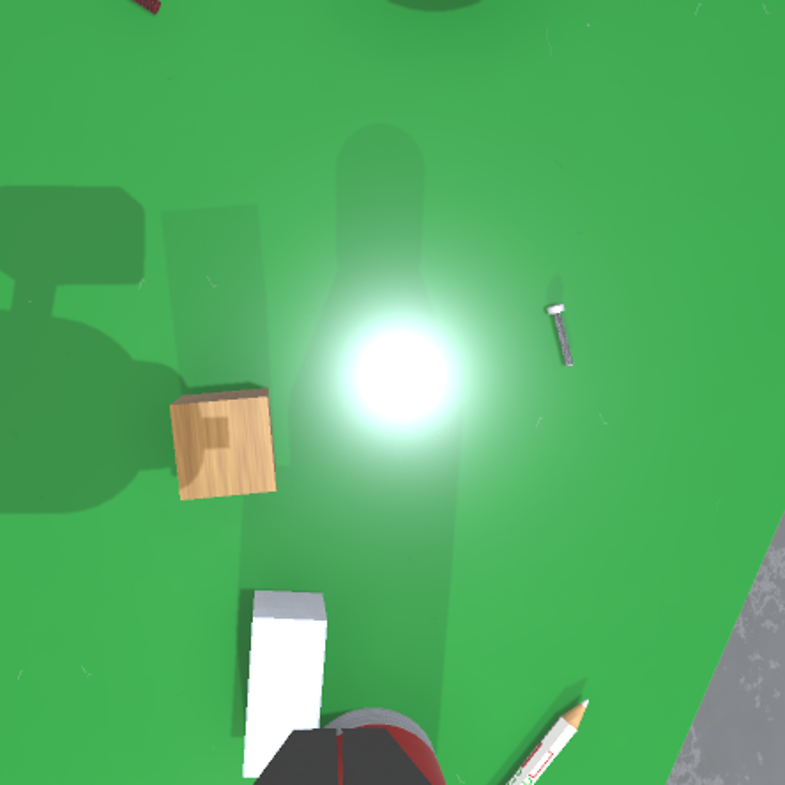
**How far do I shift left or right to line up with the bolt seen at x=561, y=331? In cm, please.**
right: 10.9

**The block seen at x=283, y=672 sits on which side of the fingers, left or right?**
left

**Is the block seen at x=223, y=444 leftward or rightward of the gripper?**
left

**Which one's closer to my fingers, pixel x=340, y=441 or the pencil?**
pixel x=340, y=441

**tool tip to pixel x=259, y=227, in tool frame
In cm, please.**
left: 3.3, then up: 9.8, then forward: 24.2

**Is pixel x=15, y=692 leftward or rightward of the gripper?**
left

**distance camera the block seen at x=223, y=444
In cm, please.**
29.6

